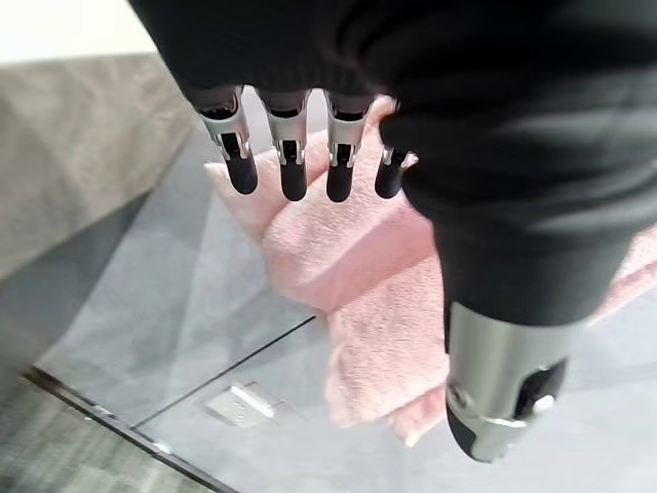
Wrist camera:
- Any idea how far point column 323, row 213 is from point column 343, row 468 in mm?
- I get 507 millimetres.
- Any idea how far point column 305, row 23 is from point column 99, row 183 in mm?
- I get 198 millimetres.
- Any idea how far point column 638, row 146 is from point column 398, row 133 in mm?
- I get 35 millimetres.
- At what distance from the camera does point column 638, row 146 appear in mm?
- Around 42 millimetres.
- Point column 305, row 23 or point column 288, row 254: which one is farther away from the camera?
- Point column 288, row 254 lies farther out.
